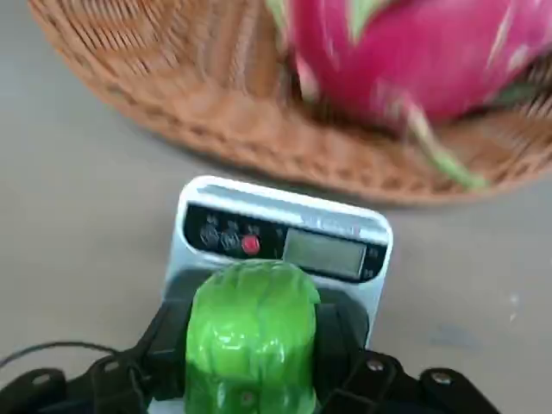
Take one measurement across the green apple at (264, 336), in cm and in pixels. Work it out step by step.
Physical span ≈ 4.3 cm
Opposite edges: (187, 335), (315, 338)
Span in the image = √((315 − 187)² + (338 − 335)²) = 128 px
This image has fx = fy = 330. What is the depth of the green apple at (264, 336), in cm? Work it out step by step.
Distance from the camera = focal length × physical span ÷ span in the image = 330 × 4.3 ÷ 128 = 11.1 cm
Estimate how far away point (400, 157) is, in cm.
19.5
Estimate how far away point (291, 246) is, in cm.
22.7
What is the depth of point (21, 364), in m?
0.255
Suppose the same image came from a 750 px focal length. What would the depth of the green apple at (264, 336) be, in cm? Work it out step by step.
Distance from the camera = focal length × physical span ÷ span in the image = 750 × 4.3 ÷ 128 = 25.2 cm
